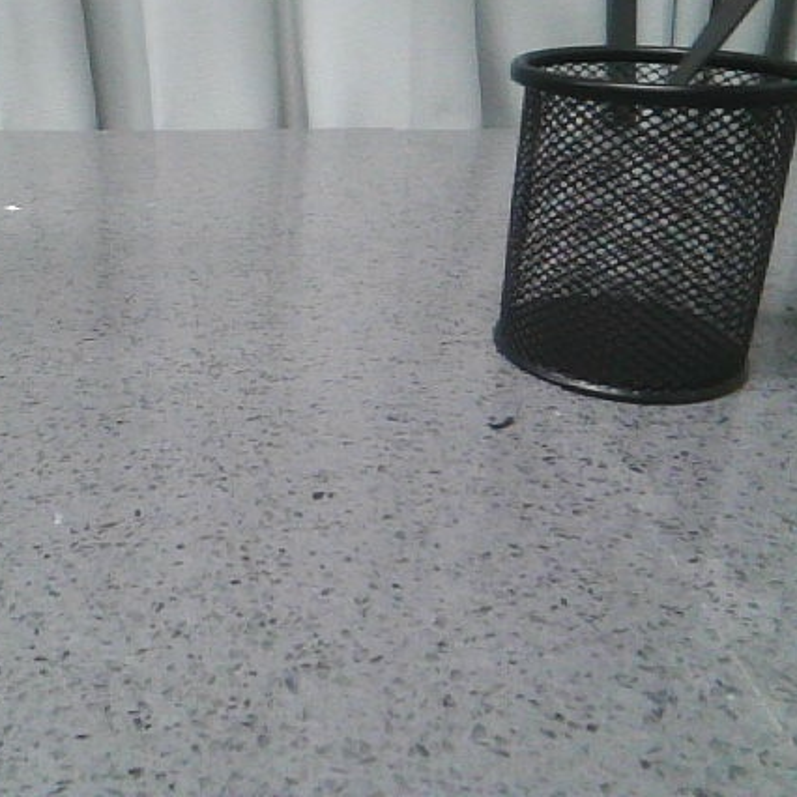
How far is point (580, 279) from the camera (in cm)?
28.0
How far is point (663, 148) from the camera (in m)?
0.257
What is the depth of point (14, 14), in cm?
63.7
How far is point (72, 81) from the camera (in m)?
0.661
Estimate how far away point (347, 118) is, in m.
0.672
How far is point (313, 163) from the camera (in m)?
0.694
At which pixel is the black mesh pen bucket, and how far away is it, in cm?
(646, 180), 26.1 cm
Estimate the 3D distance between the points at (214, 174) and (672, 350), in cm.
46.0
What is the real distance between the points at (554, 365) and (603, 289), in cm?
3.0
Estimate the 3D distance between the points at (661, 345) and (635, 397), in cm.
1.8
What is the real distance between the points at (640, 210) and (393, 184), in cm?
42.3
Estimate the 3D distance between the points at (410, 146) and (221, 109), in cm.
14.0
